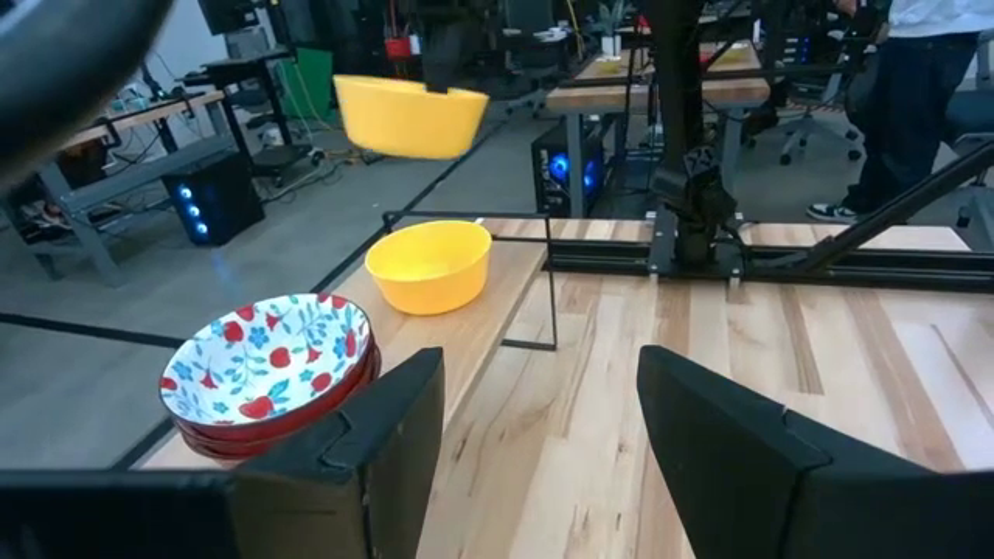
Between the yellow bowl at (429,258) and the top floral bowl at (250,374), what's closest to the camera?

top floral bowl

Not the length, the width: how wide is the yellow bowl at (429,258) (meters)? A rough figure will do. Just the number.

0.11

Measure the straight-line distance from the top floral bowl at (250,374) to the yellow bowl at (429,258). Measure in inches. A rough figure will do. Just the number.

8

